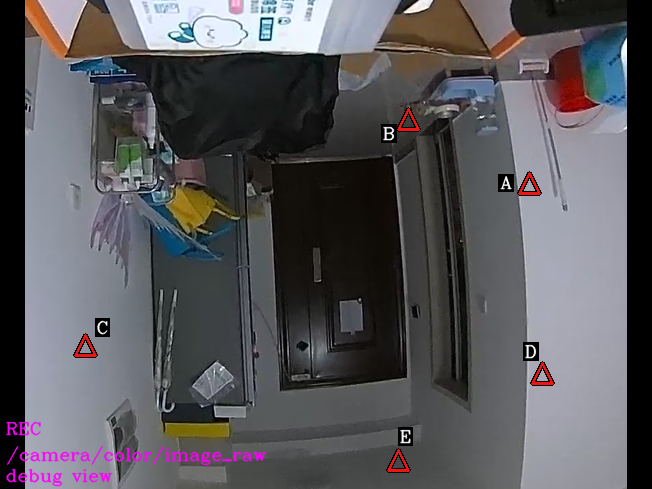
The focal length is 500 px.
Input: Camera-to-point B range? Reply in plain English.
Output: In camera coordinates, point B has a depth of 11.5 ft.
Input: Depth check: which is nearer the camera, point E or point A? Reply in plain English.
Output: Between point E and point A, the one that comes first in depth is point A.
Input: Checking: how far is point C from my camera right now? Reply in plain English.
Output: The image puts point C at a depth of 5.4 ft.
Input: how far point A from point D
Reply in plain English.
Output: Between point A and point D, the distance is 3.4 ft.
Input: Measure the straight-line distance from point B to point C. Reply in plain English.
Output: From point B to point C it is 8.7 ft.
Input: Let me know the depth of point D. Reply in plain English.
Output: The camera sees point D at a depth of 8.4 ft.
